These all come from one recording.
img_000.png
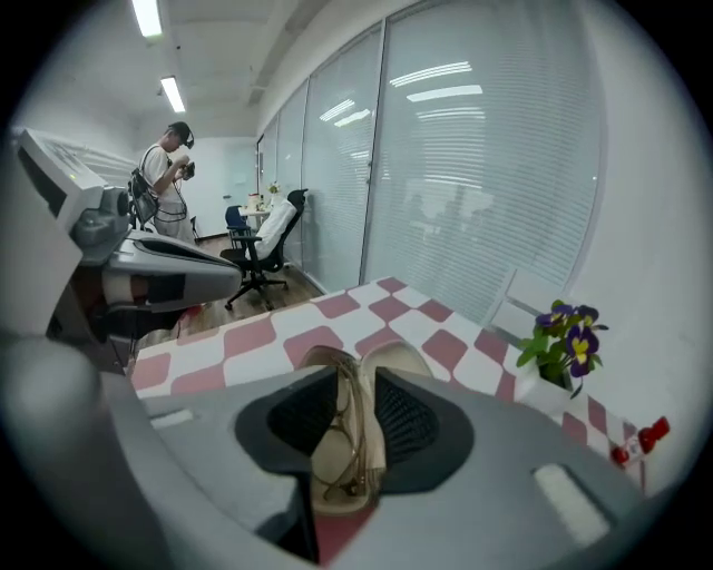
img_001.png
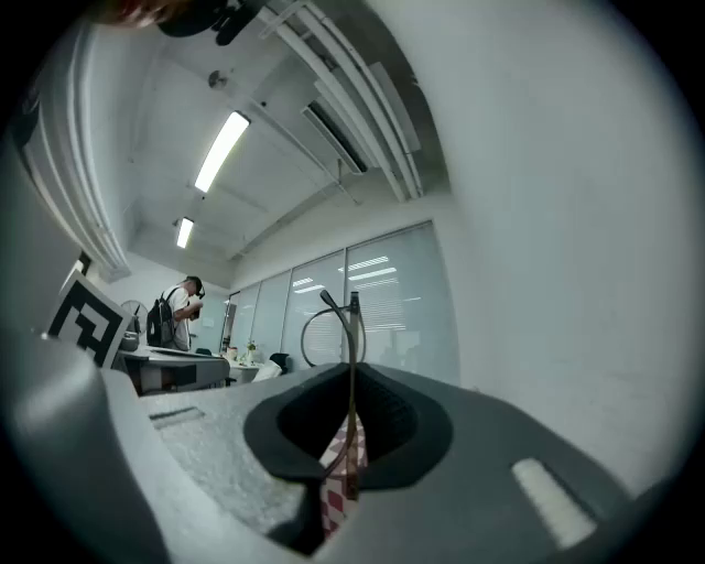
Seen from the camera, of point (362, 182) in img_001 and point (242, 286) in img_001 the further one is point (242, 286) in img_001.
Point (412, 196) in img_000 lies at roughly 30.4 inches from the camera.
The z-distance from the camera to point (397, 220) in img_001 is 69.4 inches.
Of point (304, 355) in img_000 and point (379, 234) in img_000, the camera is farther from point (379, 234) in img_000.
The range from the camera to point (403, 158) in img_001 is 51.3 inches.
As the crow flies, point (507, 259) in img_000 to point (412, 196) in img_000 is 20.7 inches.
